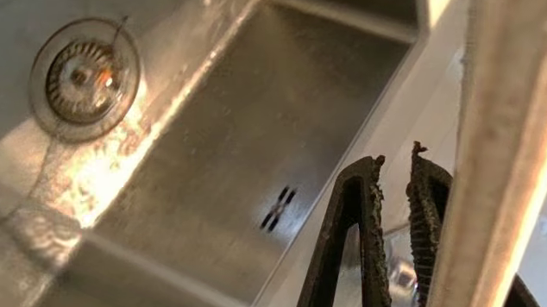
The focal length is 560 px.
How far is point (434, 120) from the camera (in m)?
0.674
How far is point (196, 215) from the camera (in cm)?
53.4
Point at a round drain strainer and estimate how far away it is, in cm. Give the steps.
Location: (85, 74)
Edges: (84, 19), (84, 140)
Span in the image = 140 - 19 = 121 px
Real span: about 10.8 cm
Depth = focal length * real span / span in the image = 560 * 10.8 / 121 = 50.0 cm
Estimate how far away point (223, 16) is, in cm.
59.9
